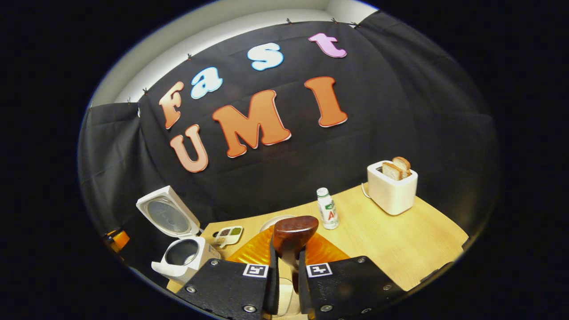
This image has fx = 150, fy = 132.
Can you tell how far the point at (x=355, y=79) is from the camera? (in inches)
That's 23.3 inches.
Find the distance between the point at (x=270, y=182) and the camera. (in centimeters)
Maybe 81.8 centimeters.
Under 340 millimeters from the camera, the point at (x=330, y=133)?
No.
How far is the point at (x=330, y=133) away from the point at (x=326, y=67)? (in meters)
Around 0.433 meters.
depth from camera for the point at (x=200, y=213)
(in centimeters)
100.6 centimeters from the camera.
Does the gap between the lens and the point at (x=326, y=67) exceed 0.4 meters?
Yes.
